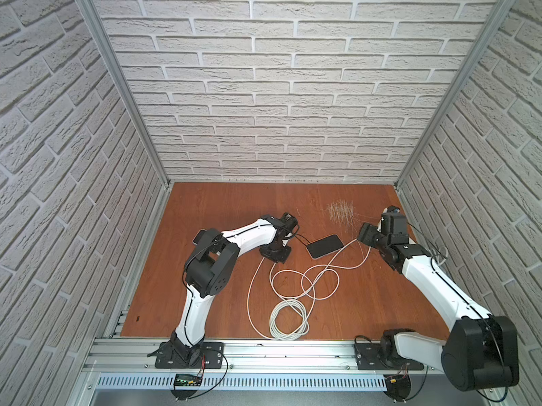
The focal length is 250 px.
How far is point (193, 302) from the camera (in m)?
0.57
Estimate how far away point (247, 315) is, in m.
0.83
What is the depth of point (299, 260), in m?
0.96
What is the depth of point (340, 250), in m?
0.98
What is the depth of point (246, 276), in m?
0.93
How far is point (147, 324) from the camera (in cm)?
81.5
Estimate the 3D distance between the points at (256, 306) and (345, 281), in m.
0.34
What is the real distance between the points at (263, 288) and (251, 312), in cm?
9.1
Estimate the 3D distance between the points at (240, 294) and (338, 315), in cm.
34.8
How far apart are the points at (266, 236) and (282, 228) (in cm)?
7.4
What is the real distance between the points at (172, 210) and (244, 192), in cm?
33.7
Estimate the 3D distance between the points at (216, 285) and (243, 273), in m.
0.41
